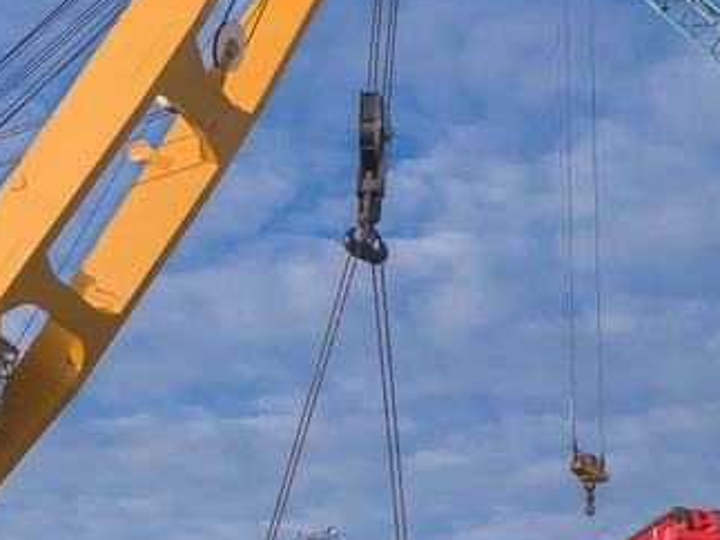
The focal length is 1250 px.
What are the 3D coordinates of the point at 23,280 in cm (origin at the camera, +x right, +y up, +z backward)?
(-647, -17, -2544)

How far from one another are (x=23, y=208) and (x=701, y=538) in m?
14.5

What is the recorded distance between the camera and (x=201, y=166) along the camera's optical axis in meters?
28.5

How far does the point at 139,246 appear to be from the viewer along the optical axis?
93.6ft

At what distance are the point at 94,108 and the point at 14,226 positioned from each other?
9.05 ft

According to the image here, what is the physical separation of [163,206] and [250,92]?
3.22 metres

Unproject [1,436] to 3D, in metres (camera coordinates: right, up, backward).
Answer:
(-7.90, -3.67, -29.37)

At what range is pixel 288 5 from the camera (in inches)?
1158

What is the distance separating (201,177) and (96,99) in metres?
3.70

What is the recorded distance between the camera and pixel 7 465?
2945cm

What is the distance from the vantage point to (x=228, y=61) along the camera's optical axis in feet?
89.6

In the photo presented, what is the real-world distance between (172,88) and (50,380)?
7.72m

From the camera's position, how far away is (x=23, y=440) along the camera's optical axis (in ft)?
95.9

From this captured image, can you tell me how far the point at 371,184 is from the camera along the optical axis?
92.2 ft

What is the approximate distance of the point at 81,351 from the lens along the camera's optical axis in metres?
29.0

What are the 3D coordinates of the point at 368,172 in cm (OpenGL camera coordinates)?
(23, 219, -2824)

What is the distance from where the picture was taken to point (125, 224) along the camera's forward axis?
28.8 meters

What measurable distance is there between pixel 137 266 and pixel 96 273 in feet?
3.11
